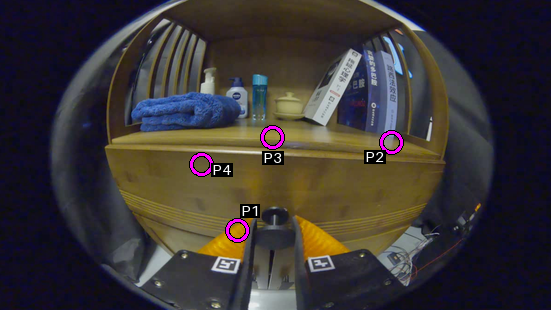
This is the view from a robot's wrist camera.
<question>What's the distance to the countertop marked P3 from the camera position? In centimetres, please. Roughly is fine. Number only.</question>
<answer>13</answer>
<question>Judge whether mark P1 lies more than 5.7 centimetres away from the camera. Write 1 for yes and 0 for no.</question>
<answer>1</answer>
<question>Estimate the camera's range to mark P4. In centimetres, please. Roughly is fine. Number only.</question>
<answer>13</answer>
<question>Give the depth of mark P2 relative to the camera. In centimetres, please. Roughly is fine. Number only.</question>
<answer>18</answer>
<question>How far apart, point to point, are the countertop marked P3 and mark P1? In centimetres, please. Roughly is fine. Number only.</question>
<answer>10</answer>
